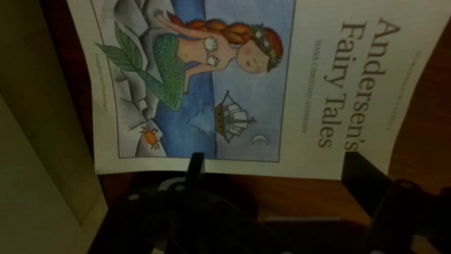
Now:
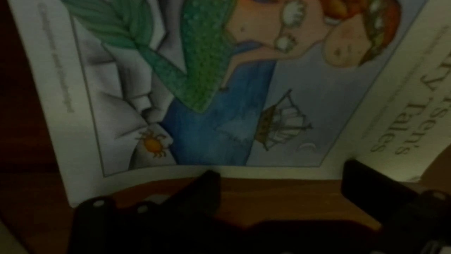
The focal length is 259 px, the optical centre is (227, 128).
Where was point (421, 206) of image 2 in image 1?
on the gripper
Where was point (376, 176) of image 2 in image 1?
on the gripper
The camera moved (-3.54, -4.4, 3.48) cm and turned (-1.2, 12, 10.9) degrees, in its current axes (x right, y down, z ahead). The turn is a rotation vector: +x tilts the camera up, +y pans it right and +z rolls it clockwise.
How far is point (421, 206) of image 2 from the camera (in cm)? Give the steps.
Match in image 1: it moves with the camera, so can't triangulate
Depth ≈ 9.3 cm
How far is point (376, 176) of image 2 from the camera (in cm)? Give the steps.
Match in image 1: it moves with the camera, so can't triangulate
Depth ≈ 12.8 cm
